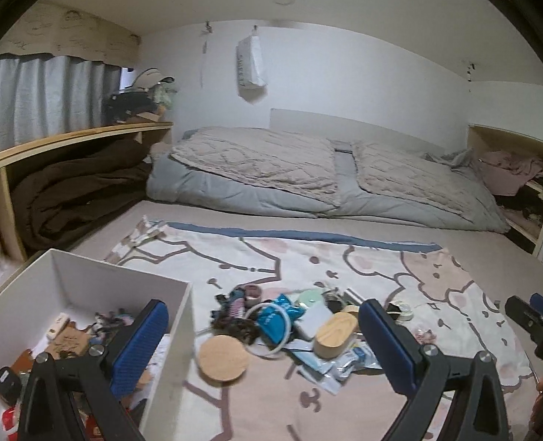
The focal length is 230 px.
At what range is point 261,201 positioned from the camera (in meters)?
0.828

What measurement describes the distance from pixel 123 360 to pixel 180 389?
218 millimetres

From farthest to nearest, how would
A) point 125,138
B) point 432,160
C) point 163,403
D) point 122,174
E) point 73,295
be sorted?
point 432,160, point 125,138, point 122,174, point 73,295, point 163,403

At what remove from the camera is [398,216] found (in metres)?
0.854

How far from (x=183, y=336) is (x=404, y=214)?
93.2 cm

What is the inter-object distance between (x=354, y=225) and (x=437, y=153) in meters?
0.969

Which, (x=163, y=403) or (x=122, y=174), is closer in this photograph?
(x=163, y=403)

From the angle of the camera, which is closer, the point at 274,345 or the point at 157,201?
the point at 274,345

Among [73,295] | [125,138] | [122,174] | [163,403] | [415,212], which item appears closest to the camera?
[163,403]

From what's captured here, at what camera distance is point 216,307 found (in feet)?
1.216

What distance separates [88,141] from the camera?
557 mm

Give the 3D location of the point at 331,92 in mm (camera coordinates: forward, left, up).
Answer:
(1075, -329, 702)

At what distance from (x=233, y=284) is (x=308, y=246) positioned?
0.707 feet

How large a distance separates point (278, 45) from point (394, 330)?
4.384ft

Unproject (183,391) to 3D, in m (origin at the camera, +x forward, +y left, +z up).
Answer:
(0.211, 0.110, -0.215)

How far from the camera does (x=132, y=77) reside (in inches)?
39.63

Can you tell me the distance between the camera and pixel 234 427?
0.580 ft

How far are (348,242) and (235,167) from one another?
1.619ft

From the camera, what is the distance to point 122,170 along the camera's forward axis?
0.636m

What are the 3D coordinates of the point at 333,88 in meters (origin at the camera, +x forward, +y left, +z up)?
(1.066, -0.340, 0.723)

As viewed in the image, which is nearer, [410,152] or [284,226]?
[284,226]

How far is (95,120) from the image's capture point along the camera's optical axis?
32.07 inches

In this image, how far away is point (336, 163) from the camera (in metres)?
1.058
